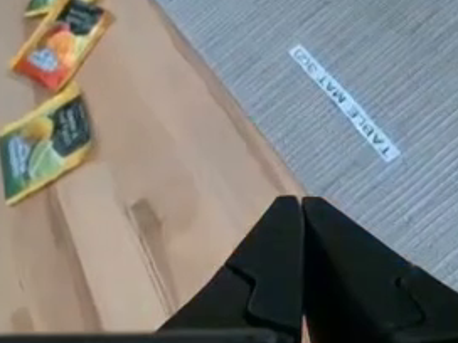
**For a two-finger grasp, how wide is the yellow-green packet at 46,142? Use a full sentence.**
Edge to edge, the yellow-green packet at 46,142 spans 79 mm.

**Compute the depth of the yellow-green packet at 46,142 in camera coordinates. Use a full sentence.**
The yellow-green packet at 46,142 sits 393 mm from the camera.

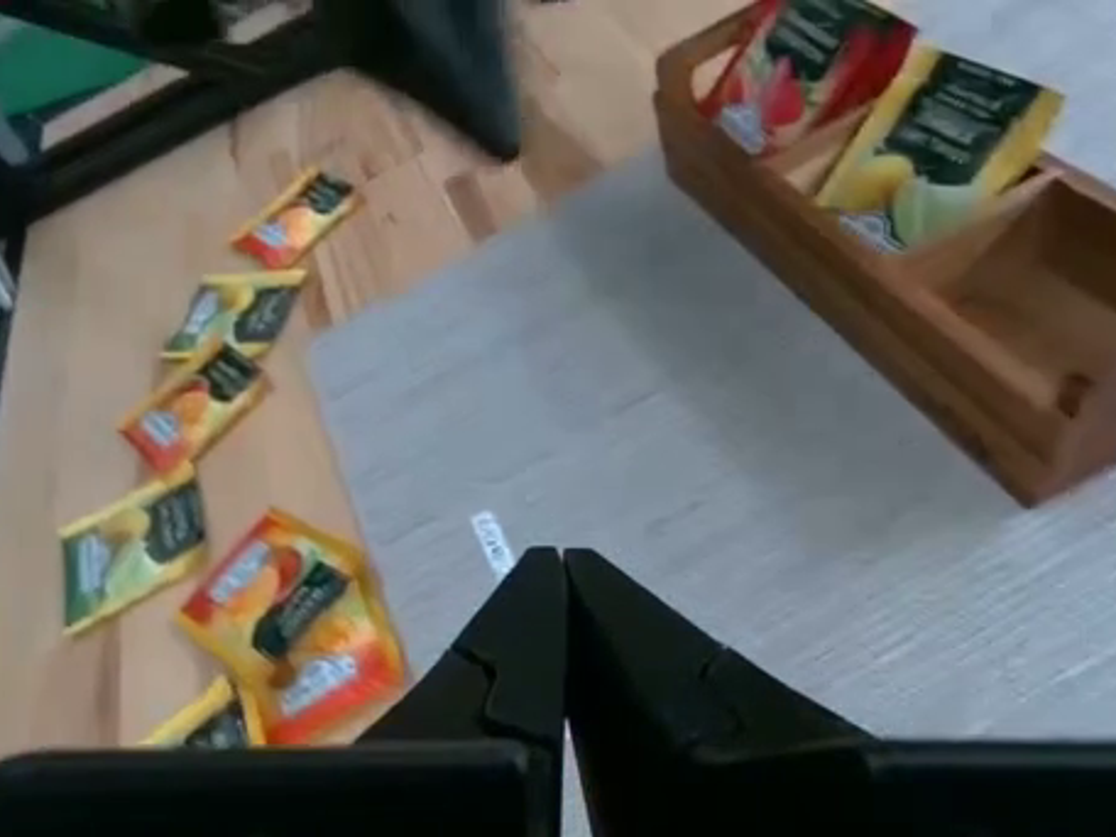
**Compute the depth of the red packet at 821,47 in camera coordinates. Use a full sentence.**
The red packet at 821,47 sits 328 mm from the camera.

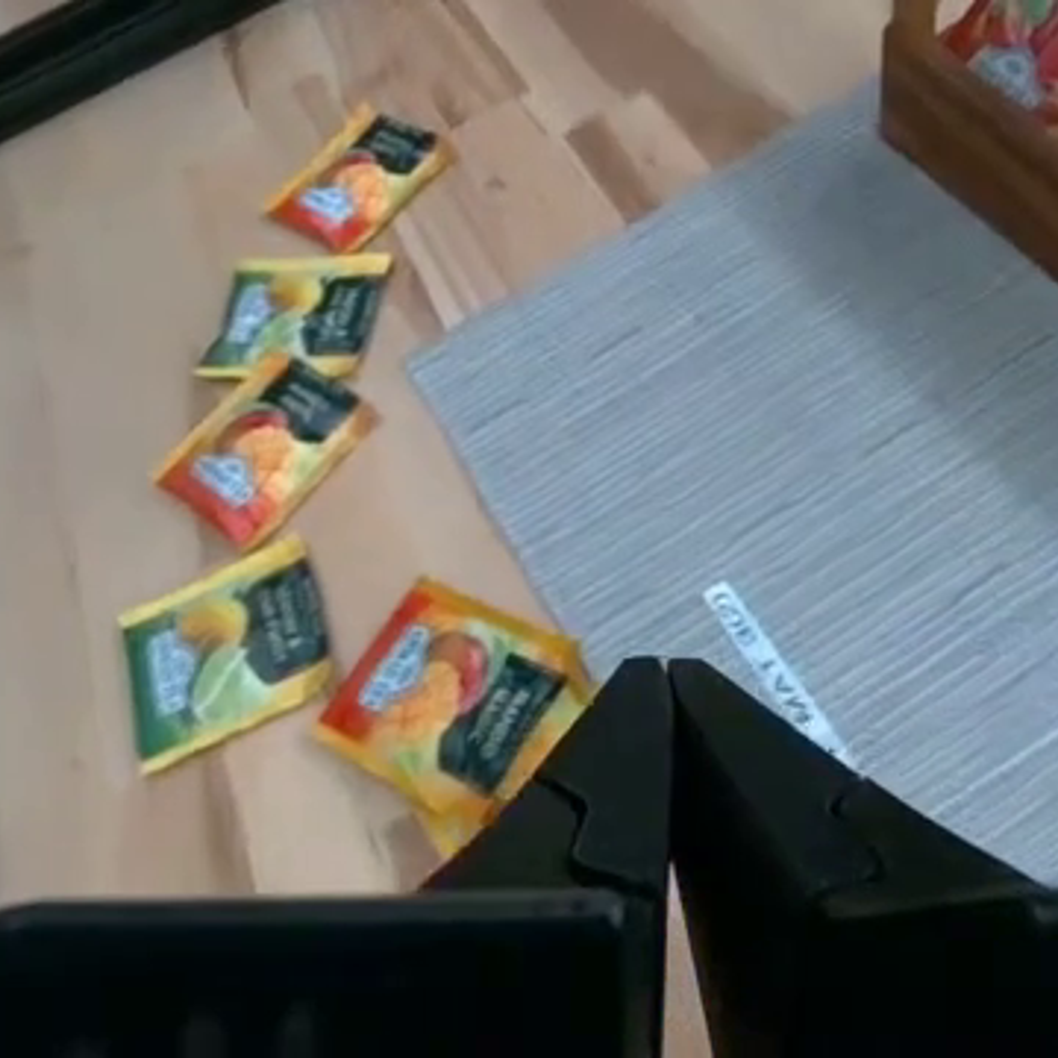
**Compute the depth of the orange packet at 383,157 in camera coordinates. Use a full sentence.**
The orange packet at 383,157 sits 455 mm from the camera.

